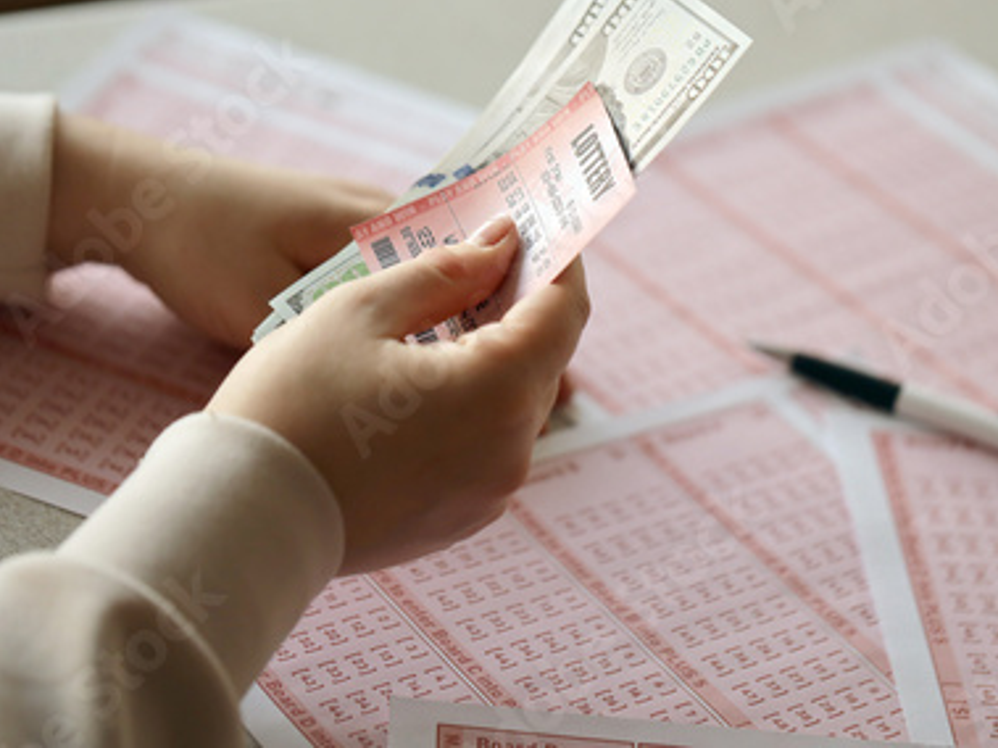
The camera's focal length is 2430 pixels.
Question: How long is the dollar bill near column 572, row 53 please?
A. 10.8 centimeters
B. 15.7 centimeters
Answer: B

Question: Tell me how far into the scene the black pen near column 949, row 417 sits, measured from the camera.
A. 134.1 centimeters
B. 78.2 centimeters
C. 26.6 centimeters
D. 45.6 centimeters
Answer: B

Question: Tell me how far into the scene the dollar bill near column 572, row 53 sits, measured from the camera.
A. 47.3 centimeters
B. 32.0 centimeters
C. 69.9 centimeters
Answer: C

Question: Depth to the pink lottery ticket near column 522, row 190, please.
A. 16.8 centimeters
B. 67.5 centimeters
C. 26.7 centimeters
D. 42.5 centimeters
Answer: B

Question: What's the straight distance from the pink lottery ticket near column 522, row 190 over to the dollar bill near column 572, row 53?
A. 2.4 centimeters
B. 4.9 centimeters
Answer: B

